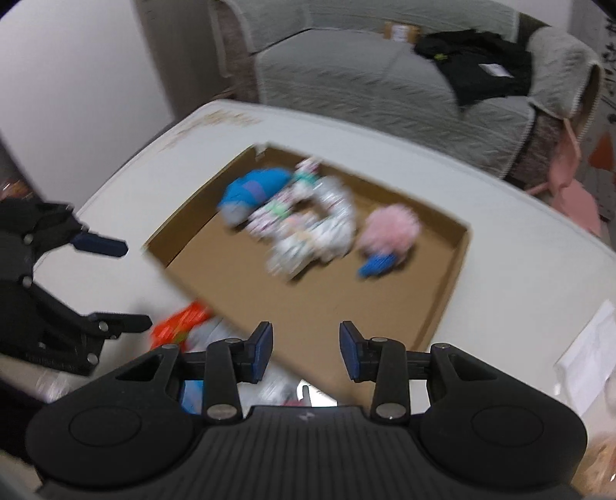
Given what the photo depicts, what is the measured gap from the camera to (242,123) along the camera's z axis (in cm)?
47.7

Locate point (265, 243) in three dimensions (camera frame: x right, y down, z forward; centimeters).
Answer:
(-5.6, -3.6, 32.9)

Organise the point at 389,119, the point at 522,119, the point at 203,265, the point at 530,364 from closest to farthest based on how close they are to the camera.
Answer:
1. the point at 530,364
2. the point at 203,265
3. the point at 522,119
4. the point at 389,119

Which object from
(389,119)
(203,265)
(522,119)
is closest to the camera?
(203,265)

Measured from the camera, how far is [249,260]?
32.0cm

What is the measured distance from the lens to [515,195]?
352 mm

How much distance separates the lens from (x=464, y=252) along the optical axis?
260 mm

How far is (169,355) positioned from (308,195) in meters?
0.285

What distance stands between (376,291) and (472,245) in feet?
0.481

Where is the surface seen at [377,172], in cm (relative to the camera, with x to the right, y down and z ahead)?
(9.3, -14.7, 38.9)

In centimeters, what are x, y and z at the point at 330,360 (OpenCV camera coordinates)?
(1.6, 8.2, 26.4)

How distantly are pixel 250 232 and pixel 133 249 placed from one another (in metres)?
0.184

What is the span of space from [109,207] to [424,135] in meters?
0.923

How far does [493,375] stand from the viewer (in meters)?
0.067

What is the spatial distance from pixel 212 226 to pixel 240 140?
0.197m

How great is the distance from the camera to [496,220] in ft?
1.095

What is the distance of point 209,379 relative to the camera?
0.072m

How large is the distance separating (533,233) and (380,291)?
0.257m

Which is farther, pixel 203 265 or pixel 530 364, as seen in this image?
pixel 203 265

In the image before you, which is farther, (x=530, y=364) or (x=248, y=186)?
(x=248, y=186)

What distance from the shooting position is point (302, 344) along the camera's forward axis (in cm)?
27.2

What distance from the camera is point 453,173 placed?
384mm

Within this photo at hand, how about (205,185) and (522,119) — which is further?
(522,119)
